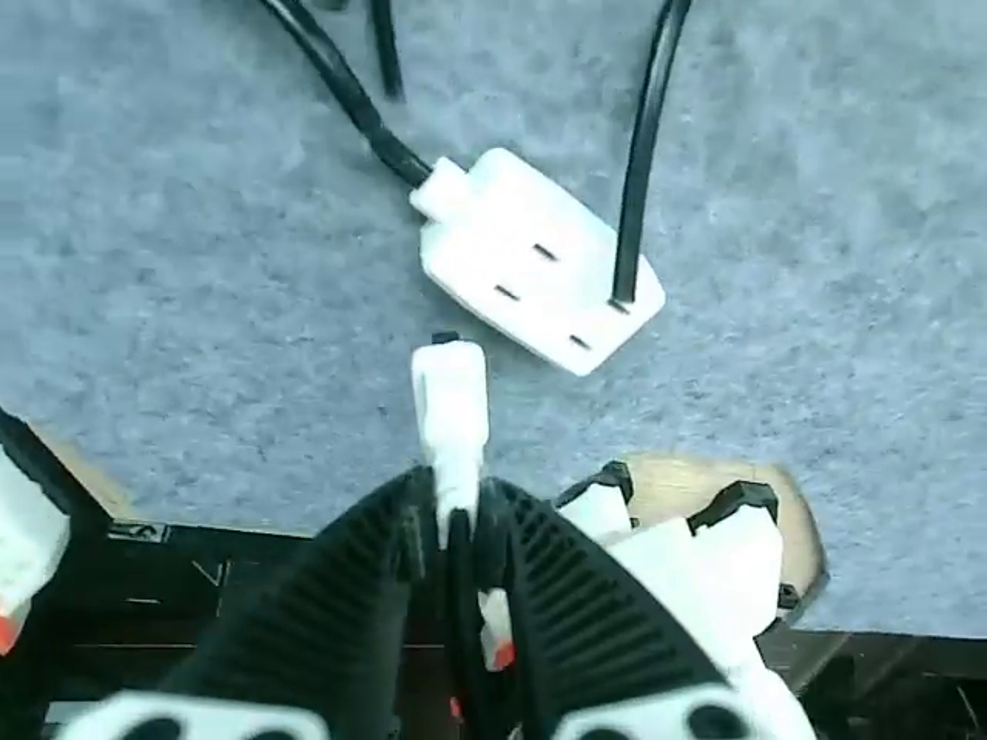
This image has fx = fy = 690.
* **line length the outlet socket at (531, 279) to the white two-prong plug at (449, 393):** 3.0 centimetres
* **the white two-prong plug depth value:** 13.8 centimetres
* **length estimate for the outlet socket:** 5.5 centimetres
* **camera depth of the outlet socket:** 14.6 centimetres
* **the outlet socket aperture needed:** 3.2 centimetres
